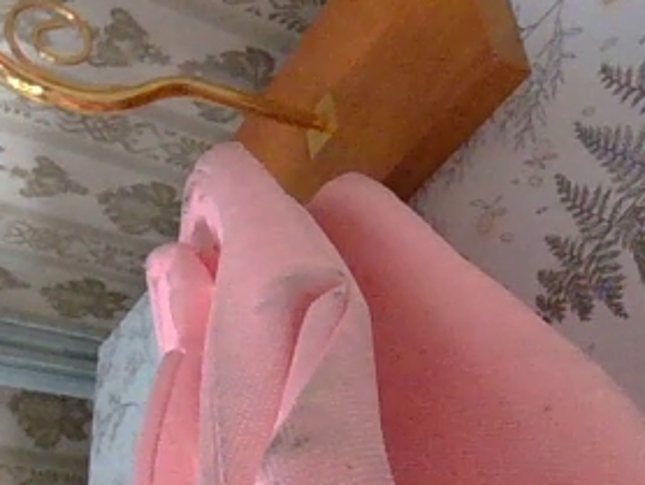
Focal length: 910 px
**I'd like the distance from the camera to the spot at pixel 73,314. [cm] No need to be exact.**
The depth is 75 centimetres.

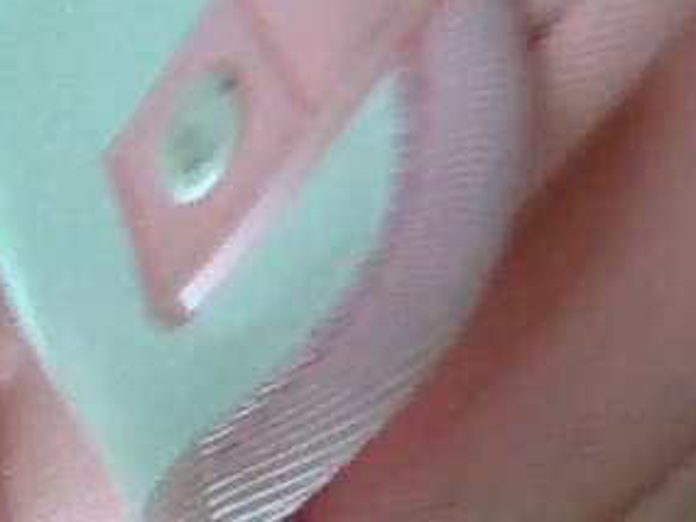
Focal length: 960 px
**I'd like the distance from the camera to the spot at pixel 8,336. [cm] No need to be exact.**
The depth is 14 centimetres.

